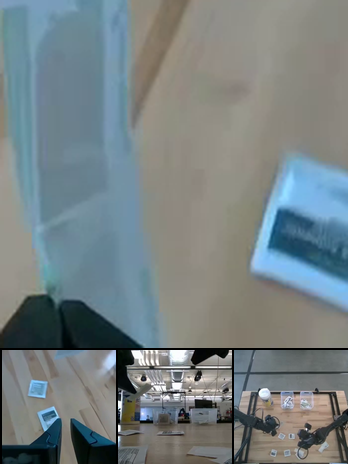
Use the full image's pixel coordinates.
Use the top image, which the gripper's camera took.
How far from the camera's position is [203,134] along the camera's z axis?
0.280 meters

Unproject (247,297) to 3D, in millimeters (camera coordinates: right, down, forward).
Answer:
(25, 45, 247)

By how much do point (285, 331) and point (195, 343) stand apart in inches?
1.33

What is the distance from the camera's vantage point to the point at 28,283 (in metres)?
0.224

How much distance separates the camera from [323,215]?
27.4 centimetres

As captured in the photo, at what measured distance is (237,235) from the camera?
10.21 inches

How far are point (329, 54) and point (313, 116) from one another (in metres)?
0.038

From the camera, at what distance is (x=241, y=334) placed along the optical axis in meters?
0.239

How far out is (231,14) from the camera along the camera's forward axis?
319 millimetres

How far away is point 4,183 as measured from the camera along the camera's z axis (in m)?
0.241

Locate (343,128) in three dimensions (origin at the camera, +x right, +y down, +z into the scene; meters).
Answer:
(0.068, -0.019, 0.302)

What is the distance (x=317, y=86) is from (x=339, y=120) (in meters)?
0.019

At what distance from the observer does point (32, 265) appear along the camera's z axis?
0.748 feet

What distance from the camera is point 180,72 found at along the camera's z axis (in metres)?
0.293

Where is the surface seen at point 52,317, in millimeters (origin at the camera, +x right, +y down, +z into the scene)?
(-18, 22, 95)

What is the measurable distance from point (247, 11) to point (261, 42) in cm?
1.9

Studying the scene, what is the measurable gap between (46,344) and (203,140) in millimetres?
200
